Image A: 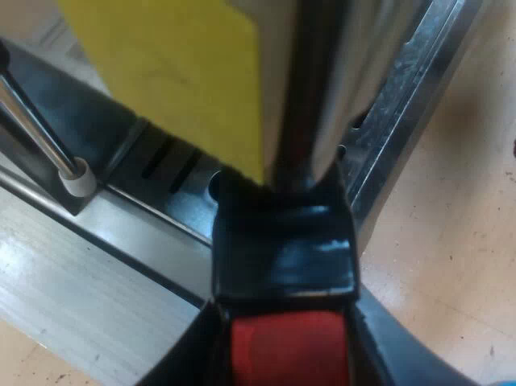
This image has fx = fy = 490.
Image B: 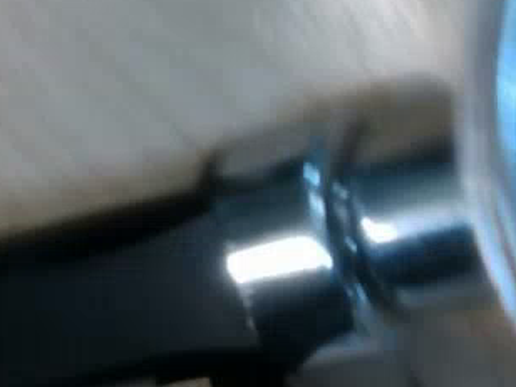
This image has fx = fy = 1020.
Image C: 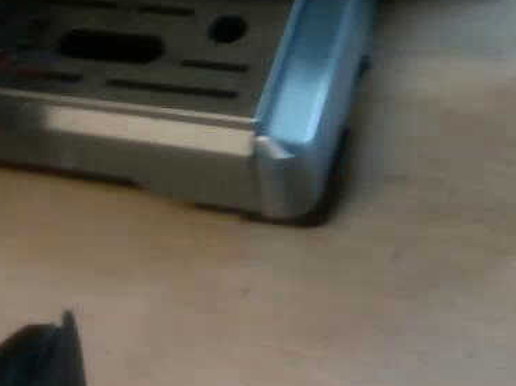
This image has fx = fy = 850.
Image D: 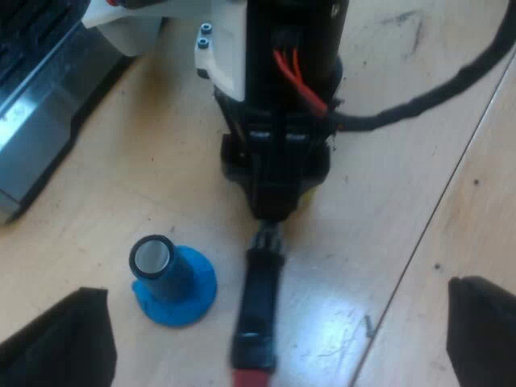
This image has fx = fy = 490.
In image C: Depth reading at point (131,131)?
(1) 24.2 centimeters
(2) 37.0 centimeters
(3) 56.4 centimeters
2

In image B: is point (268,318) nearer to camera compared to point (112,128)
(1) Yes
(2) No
1

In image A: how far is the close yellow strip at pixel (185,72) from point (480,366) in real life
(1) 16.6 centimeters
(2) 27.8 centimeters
2

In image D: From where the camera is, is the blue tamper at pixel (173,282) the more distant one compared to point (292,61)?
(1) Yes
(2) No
1

